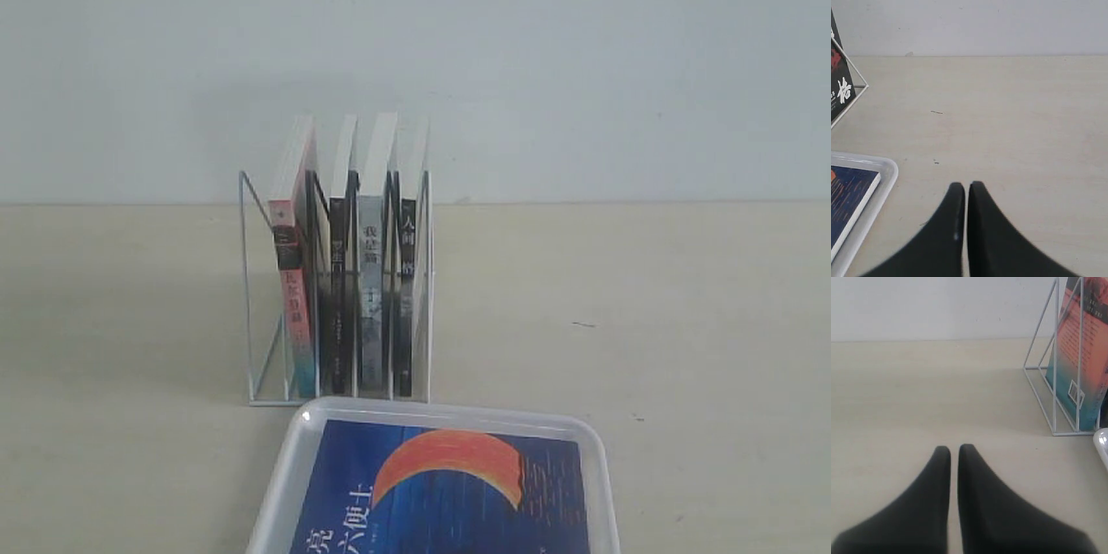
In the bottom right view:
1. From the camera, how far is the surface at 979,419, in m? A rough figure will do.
0.43 m.
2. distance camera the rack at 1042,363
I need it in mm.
578 mm.
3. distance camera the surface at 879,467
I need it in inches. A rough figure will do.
14 in.
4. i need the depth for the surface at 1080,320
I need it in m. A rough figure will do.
0.39 m.
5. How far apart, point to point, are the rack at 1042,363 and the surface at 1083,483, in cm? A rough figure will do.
30 cm.
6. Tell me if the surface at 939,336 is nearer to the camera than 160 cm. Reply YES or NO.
YES.
